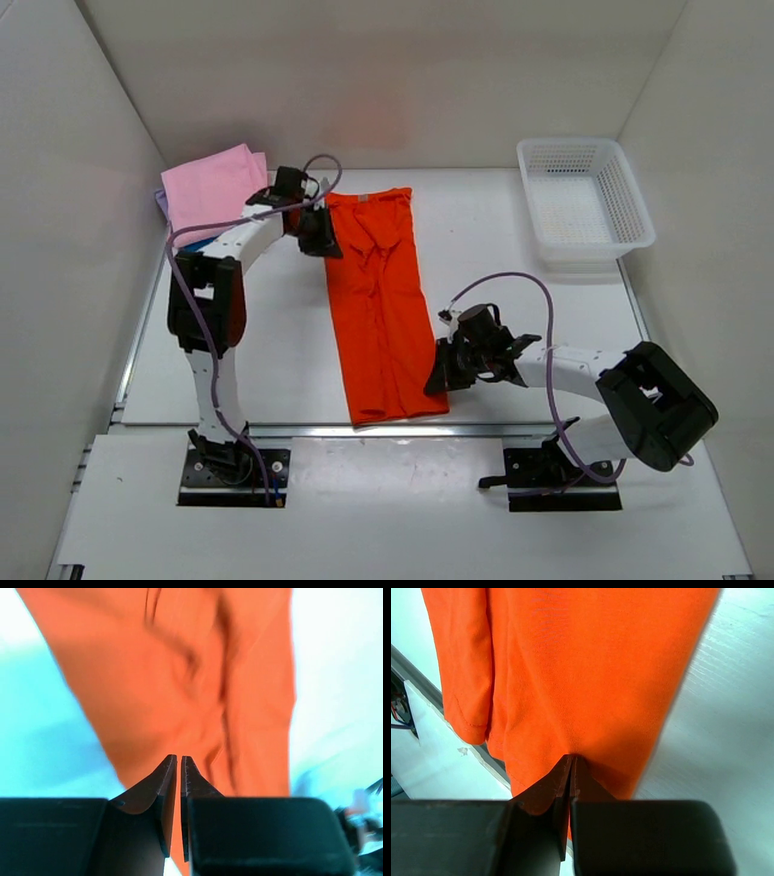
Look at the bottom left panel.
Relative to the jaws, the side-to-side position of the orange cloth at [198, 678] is 15 mm right.
